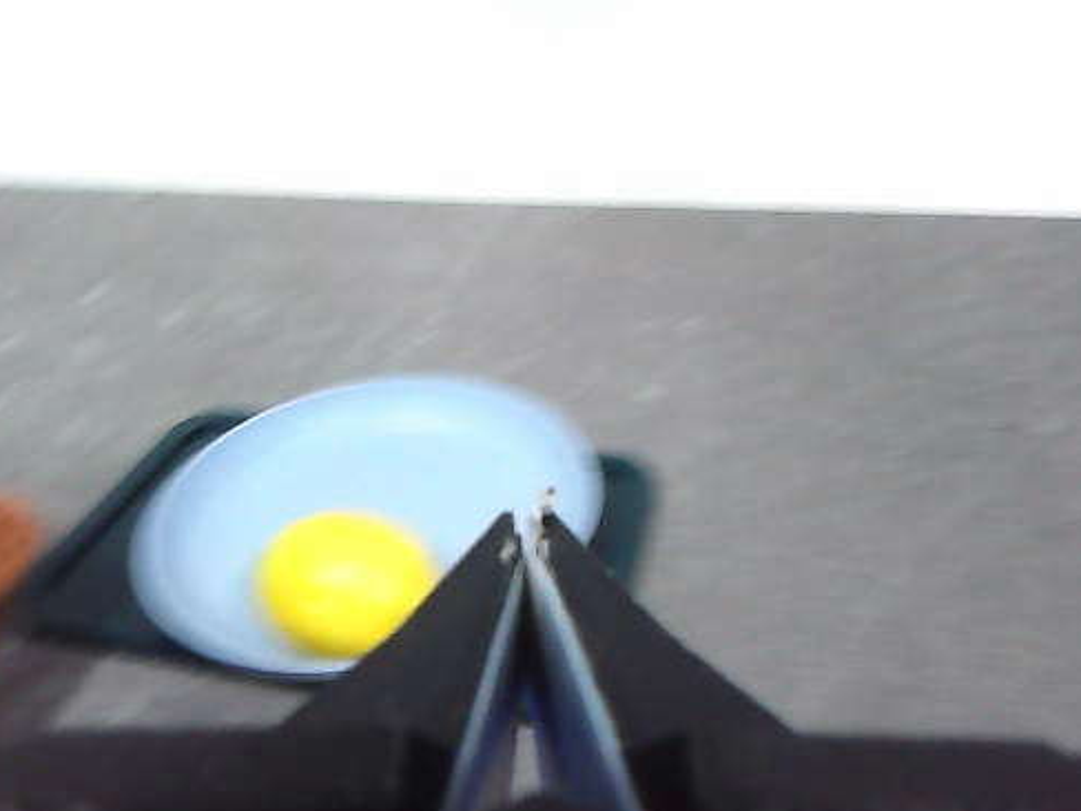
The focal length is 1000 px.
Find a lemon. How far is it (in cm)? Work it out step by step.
Location: (340, 581)
Opposite edges: (281, 637), (396, 523)
Span in pixels = √((396 − 281)² + (637 − 523)²) = 162 px
True span ≈ 5.9 cm
Depth = focal length × true span ÷ span in pixels = 1000 × 5.9 ÷ 162 = 36.4 cm
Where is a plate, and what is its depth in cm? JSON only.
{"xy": [399, 462], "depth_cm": 50.2}
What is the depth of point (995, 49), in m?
0.690
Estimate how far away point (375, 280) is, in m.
0.707
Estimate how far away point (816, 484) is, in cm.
49.0
